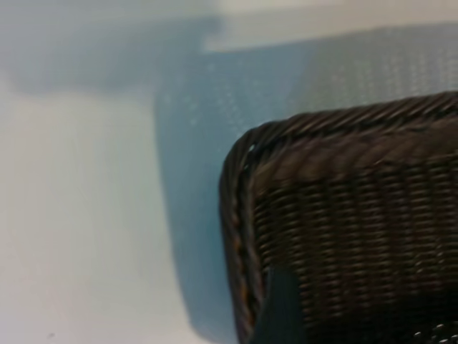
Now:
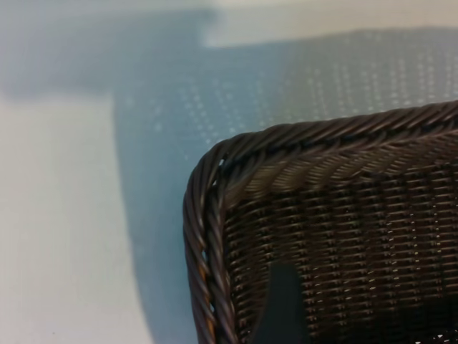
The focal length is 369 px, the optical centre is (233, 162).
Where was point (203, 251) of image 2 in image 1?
[237, 227]
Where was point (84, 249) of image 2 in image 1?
[129, 232]
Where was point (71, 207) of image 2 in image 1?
[118, 194]
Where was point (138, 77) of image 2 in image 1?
[175, 78]
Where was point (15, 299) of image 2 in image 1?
[70, 276]
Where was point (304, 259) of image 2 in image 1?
[329, 243]
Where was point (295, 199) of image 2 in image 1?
[321, 187]
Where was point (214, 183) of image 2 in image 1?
[245, 167]
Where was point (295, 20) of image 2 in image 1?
[317, 21]
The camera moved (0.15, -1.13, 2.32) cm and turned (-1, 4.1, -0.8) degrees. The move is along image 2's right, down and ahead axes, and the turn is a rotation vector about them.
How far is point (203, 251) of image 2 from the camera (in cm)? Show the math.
Same point in image 1: (237, 227)
Lens distortion: small
Without the rotation = (237, 227) rotated by (1, -4.1, 0.8) degrees = (210, 220)
Parallax in y = 220 - 251 = -31 px
Pixels from centre = 220 - 162 = 58 px
Depth = (focal length * move down - pixels from centre * move ahead) / parallax = (369 * (-1.13) - 58 * 2.32) / (-31) = (-416.97 - 134.56) / (-31) = -551.53 / (-31) = 17.8 cm
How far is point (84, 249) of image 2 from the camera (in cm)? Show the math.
Same point in image 1: (129, 232)
Lens distortion: small
Without the rotation = (129, 232) rotated by (1, -4.1, 0.8) degrees = (99, 225)
Parallax in y = 225 - 249 = -24 px
Pixels from centre = 225 - 162 = 63 px
Depth = (focal length * move down - pixels from centre * move ahead) / parallax = (369 * (-1.13) - 63 * 2.32) / (-24) = (-416.97 - 146.16) / (-24) = -563.13 / (-24) = 23.5 cm
